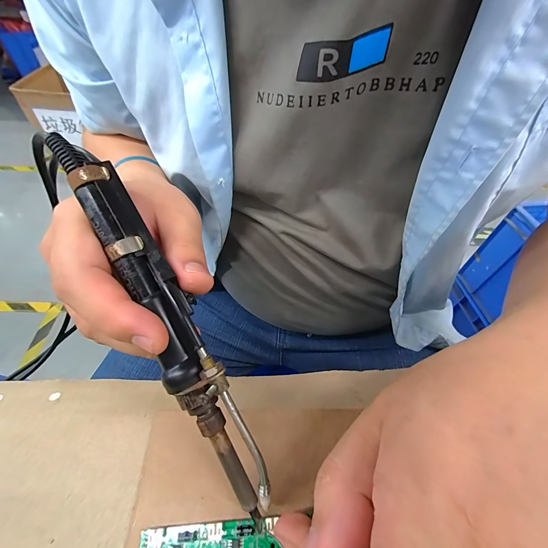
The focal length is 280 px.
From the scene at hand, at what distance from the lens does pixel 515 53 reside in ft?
0.440

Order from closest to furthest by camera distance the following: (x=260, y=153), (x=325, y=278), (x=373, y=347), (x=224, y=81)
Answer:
(x=224, y=81), (x=260, y=153), (x=325, y=278), (x=373, y=347)

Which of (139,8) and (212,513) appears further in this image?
(139,8)

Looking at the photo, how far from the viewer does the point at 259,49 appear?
0.175 m

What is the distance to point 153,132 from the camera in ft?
0.793

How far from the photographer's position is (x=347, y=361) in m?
0.388

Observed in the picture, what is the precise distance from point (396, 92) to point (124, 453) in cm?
27.2

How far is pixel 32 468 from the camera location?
157 mm

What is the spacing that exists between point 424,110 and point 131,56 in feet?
0.661

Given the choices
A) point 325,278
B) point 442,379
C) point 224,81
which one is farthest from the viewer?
point 325,278

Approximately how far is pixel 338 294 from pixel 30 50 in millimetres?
2719

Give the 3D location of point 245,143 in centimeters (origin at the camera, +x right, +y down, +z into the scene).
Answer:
(-2.1, -10.0, 21.5)

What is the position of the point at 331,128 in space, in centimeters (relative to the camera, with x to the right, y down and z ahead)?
(4.0, -10.0, 19.4)

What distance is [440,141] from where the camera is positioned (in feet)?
0.552

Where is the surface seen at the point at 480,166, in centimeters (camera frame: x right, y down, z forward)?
(11.9, -6.2, 16.2)

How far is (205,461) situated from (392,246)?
0.690ft

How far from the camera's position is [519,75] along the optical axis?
0.138 metres

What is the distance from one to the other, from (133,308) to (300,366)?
1.111 ft

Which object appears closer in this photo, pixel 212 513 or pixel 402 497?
pixel 402 497

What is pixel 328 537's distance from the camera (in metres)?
0.091

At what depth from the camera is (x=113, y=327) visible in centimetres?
11.7

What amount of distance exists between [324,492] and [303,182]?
0.196 meters

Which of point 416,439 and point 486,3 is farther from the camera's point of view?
point 486,3
